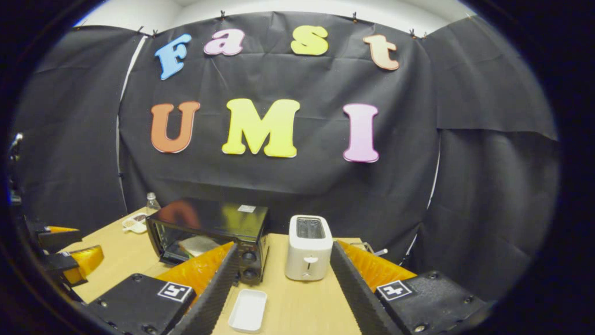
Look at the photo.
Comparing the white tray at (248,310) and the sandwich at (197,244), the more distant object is the sandwich.
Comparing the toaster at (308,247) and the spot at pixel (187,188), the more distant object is the spot at pixel (187,188).
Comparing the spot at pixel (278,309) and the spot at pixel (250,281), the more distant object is the spot at pixel (250,281).
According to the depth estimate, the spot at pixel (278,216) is 77.2 cm from the camera.
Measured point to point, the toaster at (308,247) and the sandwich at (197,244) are 32.0 cm apart.
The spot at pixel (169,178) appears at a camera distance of 75.4 cm.
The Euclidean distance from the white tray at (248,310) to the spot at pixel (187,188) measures 68.6 cm.
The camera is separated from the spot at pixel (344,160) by 76.3 cm.
